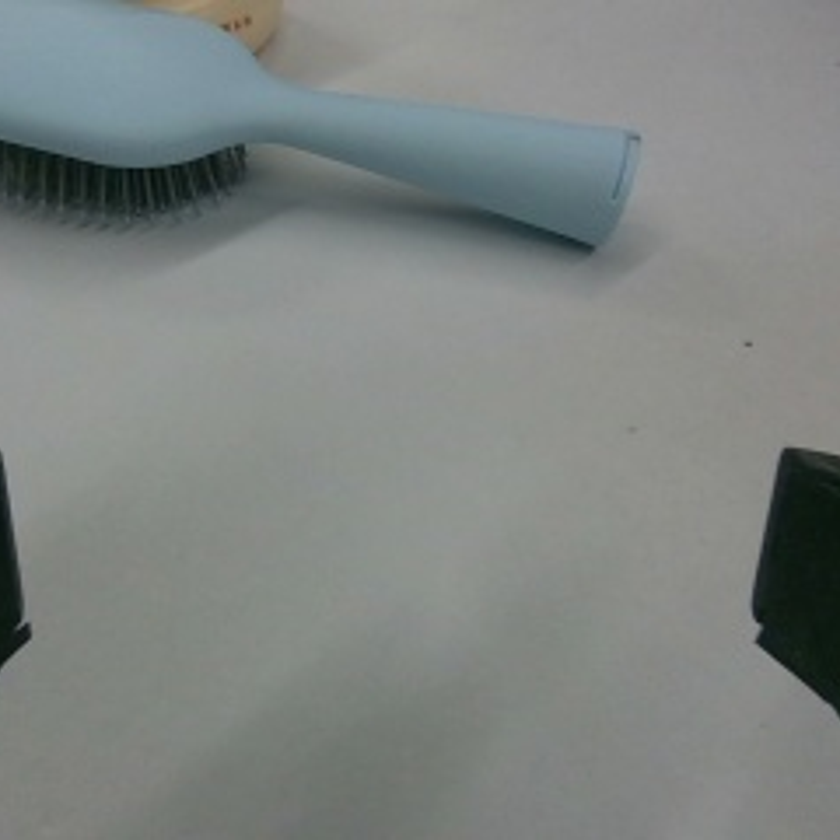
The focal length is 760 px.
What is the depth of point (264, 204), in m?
0.235
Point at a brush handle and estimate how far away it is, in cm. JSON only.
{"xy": [544, 169], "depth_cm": 20.3}
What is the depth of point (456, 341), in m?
0.197
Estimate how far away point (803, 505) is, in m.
0.080
